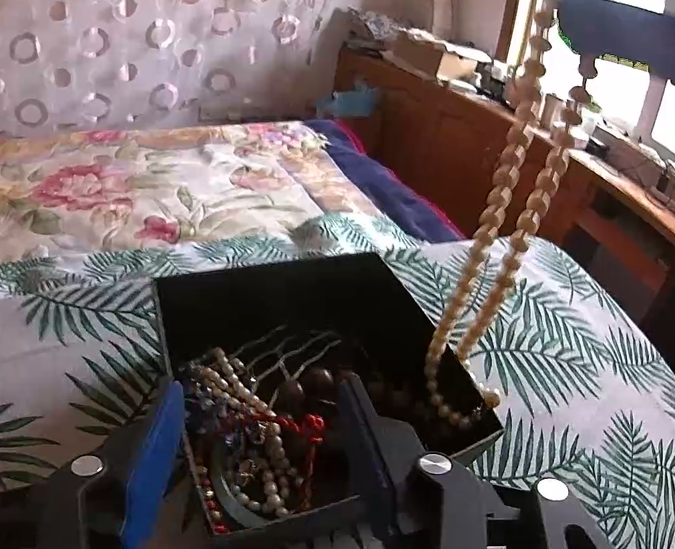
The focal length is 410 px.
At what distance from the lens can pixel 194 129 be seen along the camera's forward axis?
1194 millimetres

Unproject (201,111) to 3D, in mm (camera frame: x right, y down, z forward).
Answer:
(-651, -822, 1852)

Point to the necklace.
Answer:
(511,177)

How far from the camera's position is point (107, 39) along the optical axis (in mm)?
1389

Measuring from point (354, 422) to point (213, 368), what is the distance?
0.406 feet

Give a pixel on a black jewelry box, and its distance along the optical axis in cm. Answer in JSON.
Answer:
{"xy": [264, 290], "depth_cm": 21.2}

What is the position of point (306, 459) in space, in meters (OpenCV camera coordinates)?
(-0.010, 0.076, 0.156)

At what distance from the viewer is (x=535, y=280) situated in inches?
14.52

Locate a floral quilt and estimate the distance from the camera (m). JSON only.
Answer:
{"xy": [131, 190], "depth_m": 0.876}

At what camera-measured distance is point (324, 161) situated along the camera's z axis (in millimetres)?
1207

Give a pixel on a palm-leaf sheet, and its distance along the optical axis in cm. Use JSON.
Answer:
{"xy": [565, 364], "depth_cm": 28.7}

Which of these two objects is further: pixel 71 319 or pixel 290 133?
pixel 290 133

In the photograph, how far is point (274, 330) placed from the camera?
0.225 meters

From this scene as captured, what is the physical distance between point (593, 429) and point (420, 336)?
0.171 metres

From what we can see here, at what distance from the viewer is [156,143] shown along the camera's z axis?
1.105 m

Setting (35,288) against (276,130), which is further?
(276,130)

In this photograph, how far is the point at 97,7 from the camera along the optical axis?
4.159ft

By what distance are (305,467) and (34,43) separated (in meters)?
1.956

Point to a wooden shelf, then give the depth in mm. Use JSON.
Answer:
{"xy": [498, 117], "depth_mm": 1352}

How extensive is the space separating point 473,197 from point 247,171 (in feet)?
2.978

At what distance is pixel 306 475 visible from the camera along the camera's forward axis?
6.06 inches

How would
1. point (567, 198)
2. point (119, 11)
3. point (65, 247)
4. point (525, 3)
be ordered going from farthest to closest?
point (525, 3) → point (119, 11) → point (567, 198) → point (65, 247)
